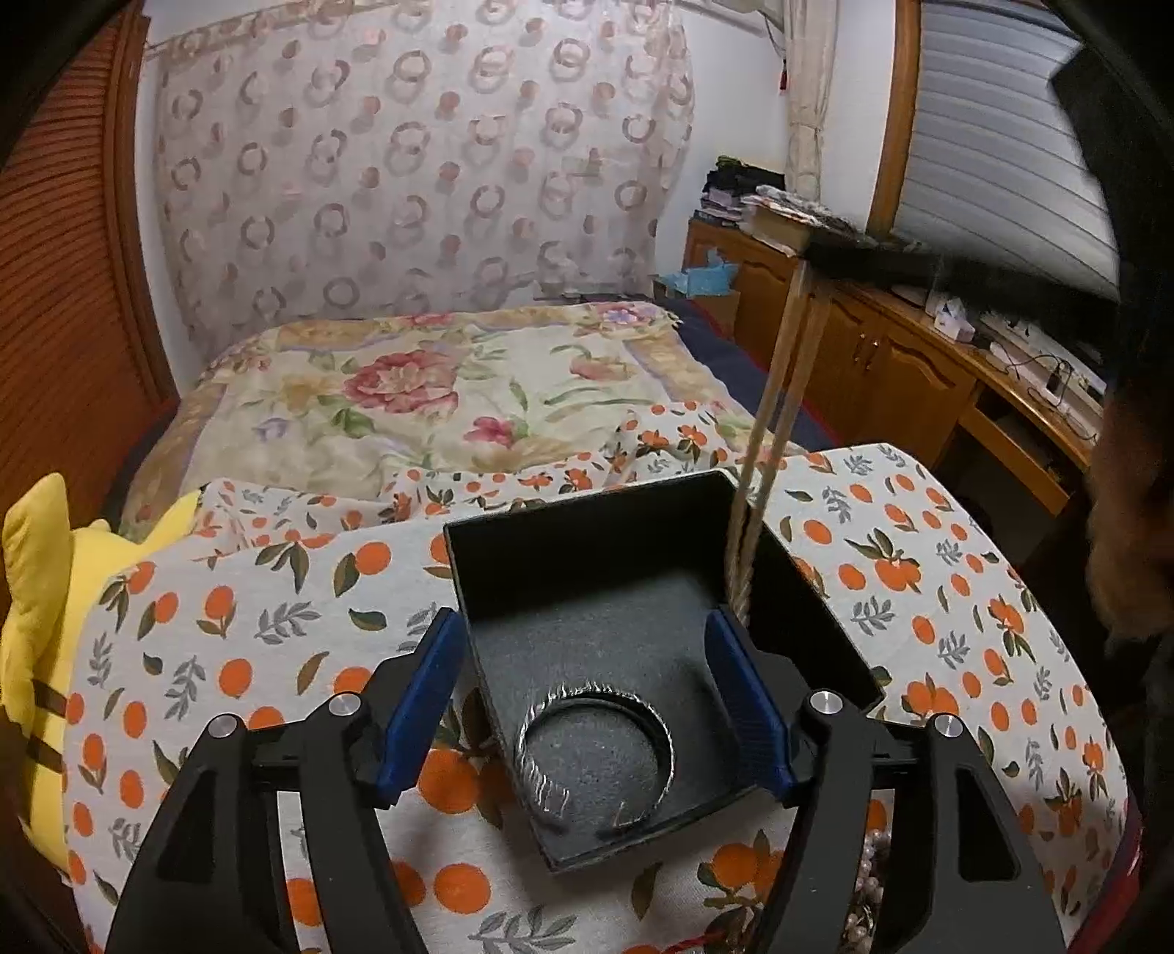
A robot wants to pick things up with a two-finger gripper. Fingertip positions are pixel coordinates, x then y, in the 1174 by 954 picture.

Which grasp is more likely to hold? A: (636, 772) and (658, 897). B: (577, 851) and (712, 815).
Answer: A

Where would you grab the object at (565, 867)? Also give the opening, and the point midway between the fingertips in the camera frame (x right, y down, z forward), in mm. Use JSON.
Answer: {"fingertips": [[630, 801], [655, 871]], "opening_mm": 27, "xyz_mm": [18, 109, 116]}

